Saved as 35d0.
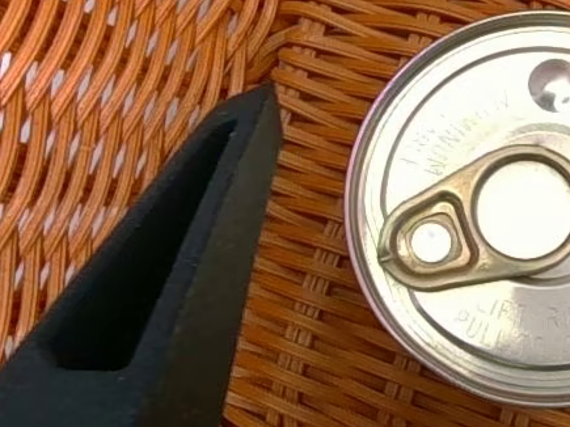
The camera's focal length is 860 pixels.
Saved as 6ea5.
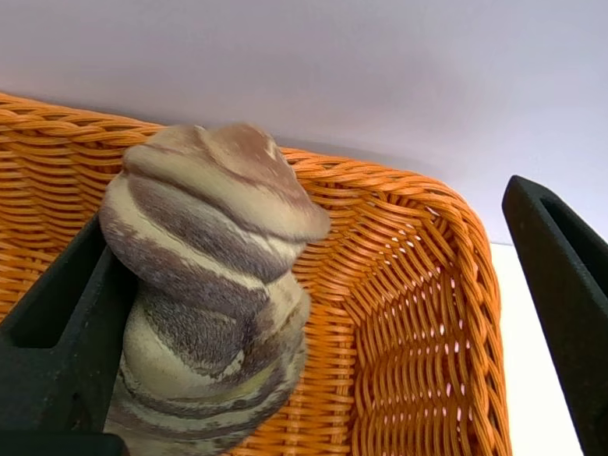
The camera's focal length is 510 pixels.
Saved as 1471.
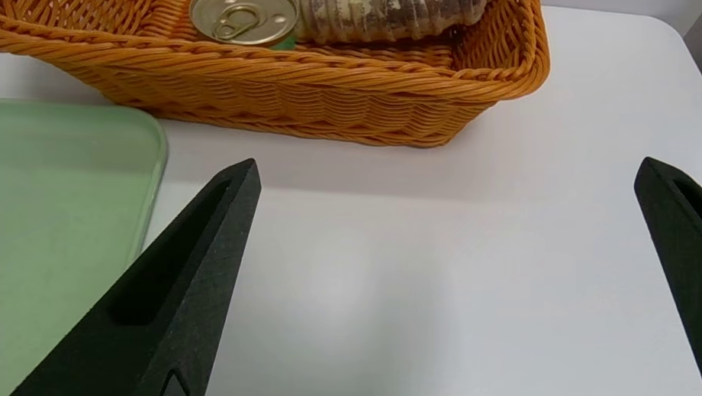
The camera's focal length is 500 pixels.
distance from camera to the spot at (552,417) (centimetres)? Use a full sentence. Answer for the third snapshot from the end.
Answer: The estimated depth of the spot at (552,417) from the camera is 16.7 cm.
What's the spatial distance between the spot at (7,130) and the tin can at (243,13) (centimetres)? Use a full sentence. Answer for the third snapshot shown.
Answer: The spot at (7,130) and the tin can at (243,13) are 16.2 cm apart.
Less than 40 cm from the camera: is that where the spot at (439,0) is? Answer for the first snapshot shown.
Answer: yes
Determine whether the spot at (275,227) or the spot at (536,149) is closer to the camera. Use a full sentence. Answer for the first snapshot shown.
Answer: Between the spot at (275,227) and the spot at (536,149), the one that comes first in depth is the spot at (536,149).
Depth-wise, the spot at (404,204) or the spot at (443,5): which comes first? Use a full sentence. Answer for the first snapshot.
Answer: When the spot at (404,204) and the spot at (443,5) are compared by distance to the camera, the closer is the spot at (404,204).
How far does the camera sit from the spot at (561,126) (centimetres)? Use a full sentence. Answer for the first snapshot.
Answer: The spot at (561,126) sits 14.1 cm from the camera.
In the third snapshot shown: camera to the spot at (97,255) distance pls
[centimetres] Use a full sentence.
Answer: As far as I can tell, the spot at (97,255) is 28.1 cm from the camera.
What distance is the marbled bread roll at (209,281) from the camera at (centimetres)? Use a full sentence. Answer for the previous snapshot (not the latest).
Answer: The marbled bread roll at (209,281) has a depth from the camera of 9.1 cm.
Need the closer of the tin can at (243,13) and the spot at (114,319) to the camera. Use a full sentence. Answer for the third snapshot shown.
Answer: In the depth comparison of the tin can at (243,13) and the spot at (114,319), the closer one is the spot at (114,319).
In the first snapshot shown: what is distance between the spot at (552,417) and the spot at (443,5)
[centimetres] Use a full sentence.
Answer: A string stretched from the spot at (552,417) to the spot at (443,5) would measure 9.2 cm.
